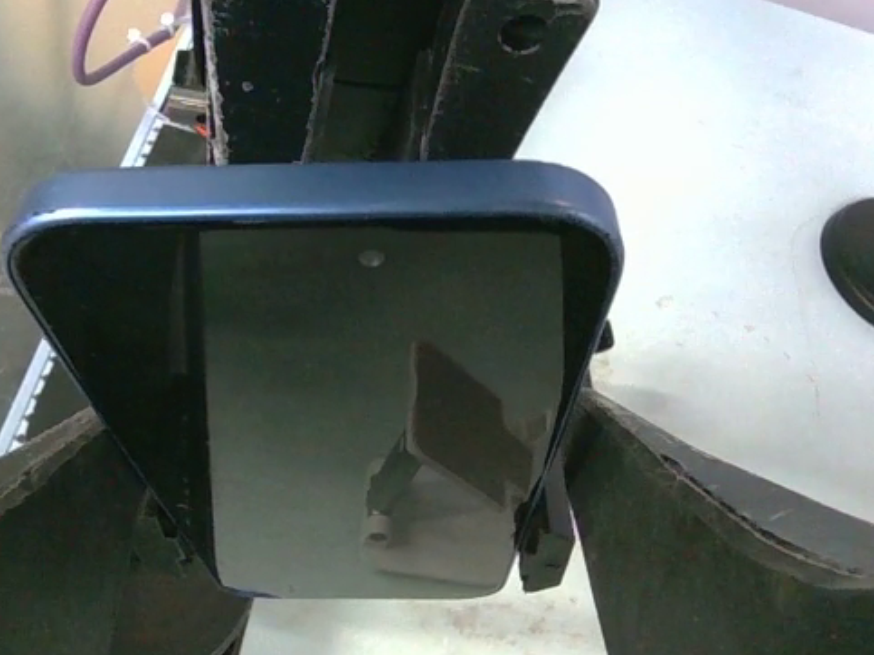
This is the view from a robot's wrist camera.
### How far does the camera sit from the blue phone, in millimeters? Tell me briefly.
Around 99 millimetres.

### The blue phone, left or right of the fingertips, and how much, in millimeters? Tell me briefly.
About 3 millimetres to the left.

